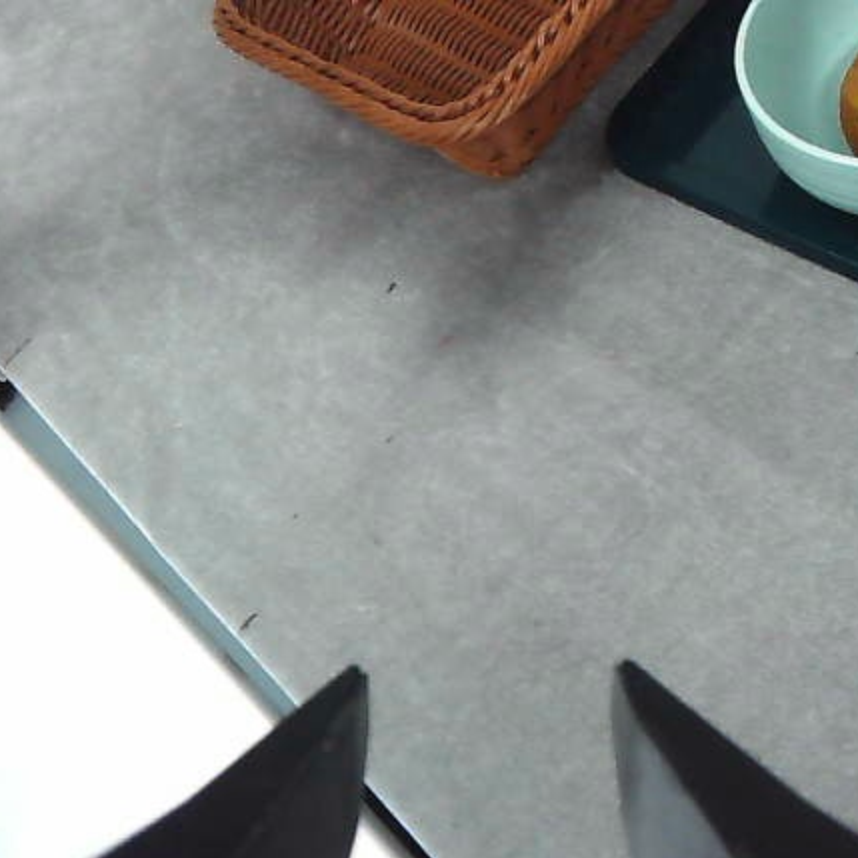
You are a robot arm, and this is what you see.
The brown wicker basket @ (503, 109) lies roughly 0.278 m from the fingertips.
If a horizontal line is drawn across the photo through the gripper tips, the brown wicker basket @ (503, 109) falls above it.
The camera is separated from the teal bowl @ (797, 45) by 0.336 m.
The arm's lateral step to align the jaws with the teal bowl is 0.115 m right.
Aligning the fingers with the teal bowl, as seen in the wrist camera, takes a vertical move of 0.100 m up.
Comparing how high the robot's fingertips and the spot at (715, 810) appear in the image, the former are higher.
